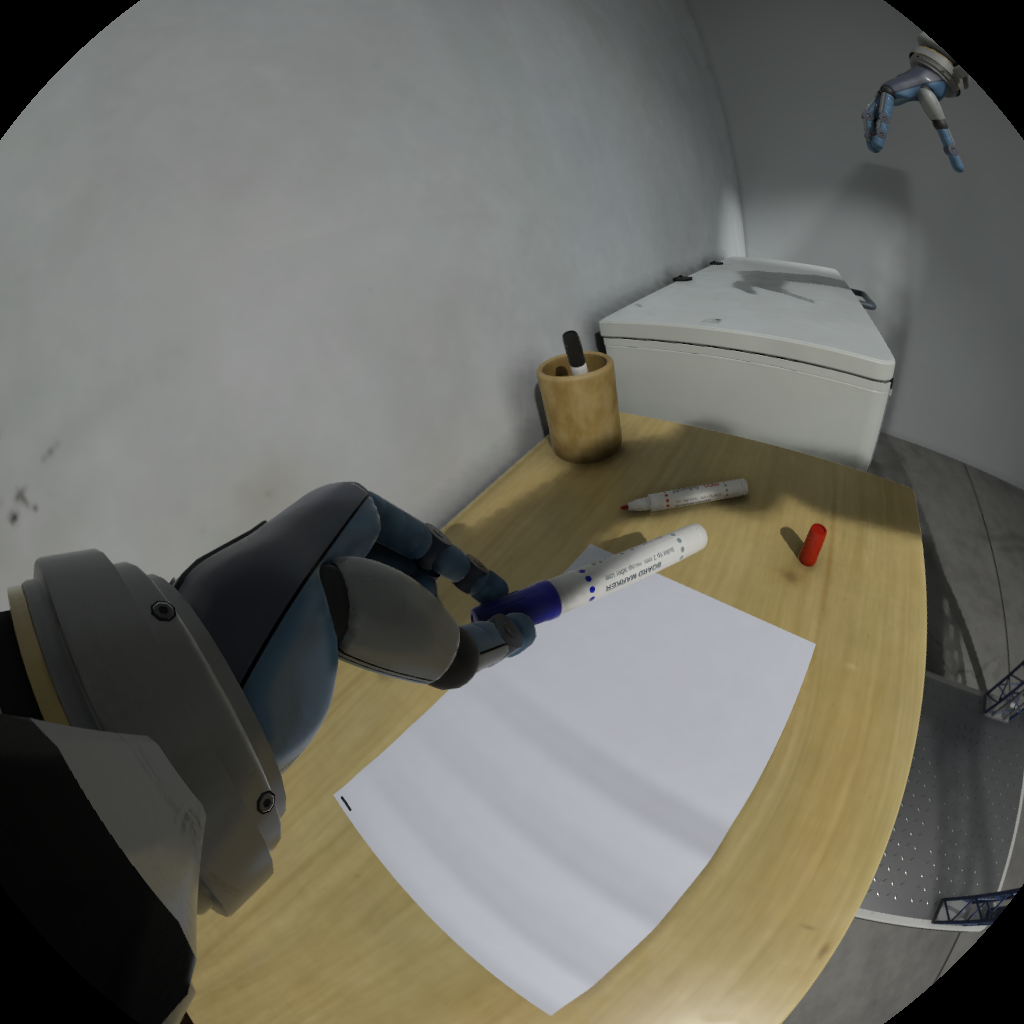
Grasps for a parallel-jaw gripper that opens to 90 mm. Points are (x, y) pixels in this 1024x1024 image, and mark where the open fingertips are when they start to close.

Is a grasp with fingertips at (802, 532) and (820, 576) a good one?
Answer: Yes

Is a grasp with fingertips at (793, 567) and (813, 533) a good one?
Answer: Yes

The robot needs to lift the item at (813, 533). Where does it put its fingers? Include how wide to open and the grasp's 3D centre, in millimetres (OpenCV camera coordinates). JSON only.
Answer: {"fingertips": [[791, 545], [827, 563]], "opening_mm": 37, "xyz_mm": [246, 35, 247]}

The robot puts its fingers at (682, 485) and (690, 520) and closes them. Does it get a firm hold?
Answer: Yes

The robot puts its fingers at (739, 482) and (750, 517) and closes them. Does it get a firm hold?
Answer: No

